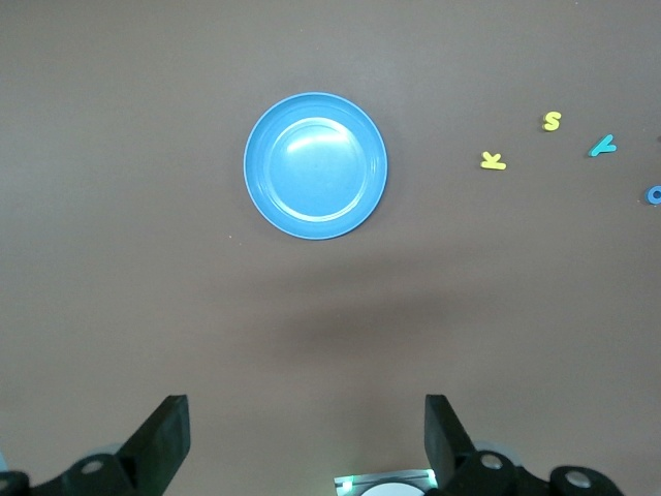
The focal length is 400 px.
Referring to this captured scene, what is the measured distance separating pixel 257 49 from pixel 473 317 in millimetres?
494

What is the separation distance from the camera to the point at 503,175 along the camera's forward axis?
0.56 metres

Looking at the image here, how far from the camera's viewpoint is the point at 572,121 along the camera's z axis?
1.770 feet

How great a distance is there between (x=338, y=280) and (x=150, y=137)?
343mm

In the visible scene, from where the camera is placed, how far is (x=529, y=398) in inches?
24.61

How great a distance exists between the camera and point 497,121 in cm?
54.5

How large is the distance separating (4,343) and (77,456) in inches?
9.04

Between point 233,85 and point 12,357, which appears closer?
point 233,85

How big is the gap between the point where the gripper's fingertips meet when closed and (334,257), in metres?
0.44

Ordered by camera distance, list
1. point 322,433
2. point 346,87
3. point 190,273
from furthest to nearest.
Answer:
point 322,433, point 190,273, point 346,87

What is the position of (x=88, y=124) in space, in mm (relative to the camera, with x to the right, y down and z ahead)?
(-355, -185, 574)

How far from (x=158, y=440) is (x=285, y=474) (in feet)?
2.10

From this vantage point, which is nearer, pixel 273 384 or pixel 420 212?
pixel 420 212

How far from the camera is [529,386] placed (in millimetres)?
621

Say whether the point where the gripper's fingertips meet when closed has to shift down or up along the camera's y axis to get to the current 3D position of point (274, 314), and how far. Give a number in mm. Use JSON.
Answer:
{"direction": "down", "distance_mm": 34}

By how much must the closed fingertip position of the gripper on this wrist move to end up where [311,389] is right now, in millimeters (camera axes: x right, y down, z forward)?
(-26, 157, 478)

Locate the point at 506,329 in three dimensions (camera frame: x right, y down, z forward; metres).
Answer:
(0.262, 0.116, 0.604)

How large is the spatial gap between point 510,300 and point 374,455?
1.104ft

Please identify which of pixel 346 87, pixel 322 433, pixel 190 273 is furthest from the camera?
pixel 322 433

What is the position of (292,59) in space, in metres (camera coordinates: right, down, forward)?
(-0.056, -0.263, 0.542)

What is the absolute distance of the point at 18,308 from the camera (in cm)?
64.1

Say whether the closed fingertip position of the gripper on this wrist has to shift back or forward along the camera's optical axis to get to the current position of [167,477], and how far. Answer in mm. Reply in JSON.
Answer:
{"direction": "back", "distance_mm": 35}

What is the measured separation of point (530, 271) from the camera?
585 mm

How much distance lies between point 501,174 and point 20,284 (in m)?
0.76

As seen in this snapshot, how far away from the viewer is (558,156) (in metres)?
0.55

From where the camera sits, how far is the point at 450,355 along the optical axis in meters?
0.62

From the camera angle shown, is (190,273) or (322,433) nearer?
(190,273)
